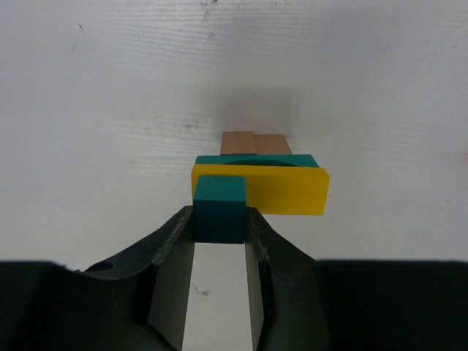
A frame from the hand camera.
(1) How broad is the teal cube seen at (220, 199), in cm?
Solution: Somewhere near 2.4 centimeters.
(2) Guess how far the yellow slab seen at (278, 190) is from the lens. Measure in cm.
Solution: Roughly 15.6 centimeters.
